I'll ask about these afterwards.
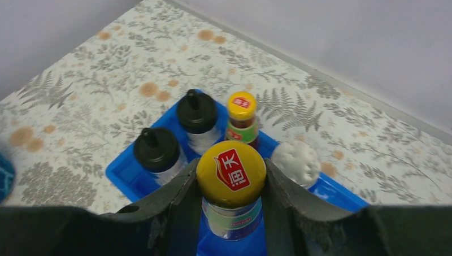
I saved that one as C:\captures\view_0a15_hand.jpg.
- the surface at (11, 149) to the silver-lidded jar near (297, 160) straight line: 21.3 inches.
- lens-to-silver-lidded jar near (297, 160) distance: 10.9 inches.
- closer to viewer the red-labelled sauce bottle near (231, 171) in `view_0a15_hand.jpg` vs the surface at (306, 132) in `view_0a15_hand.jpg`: The red-labelled sauce bottle near (231, 171) in `view_0a15_hand.jpg`.
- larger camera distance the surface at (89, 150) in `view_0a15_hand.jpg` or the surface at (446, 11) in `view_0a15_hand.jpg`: The surface at (89, 150) in `view_0a15_hand.jpg`.
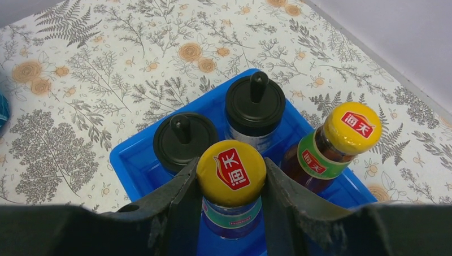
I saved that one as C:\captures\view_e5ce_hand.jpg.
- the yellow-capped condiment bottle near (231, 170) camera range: 4.4 inches.
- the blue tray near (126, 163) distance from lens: 10.7 inches.
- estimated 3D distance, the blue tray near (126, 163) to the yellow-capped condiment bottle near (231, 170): 7.7 inches.
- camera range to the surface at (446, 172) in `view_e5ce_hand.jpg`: 13.0 inches.
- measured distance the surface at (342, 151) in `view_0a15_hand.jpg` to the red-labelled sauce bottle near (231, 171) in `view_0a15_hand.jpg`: 15.6 inches.
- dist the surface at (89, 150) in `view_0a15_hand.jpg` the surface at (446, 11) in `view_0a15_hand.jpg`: 24.5 inches.
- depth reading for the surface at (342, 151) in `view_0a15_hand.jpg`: 17.5 inches.
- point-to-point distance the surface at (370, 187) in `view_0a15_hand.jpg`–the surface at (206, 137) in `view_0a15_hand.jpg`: 11.5 inches.
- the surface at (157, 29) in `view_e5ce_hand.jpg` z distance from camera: 17.3 inches.
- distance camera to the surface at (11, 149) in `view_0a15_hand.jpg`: 19.0 inches.
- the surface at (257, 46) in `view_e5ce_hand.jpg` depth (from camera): 16.7 inches.
